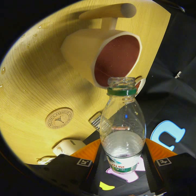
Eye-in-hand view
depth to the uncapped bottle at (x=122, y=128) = 3.4 inches.
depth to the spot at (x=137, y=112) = 3.5 inches.
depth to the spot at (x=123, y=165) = 3.7 inches.
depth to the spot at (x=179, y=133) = 17.4 inches.
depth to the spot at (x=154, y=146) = 3.3 inches.
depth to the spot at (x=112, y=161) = 4.0 inches.
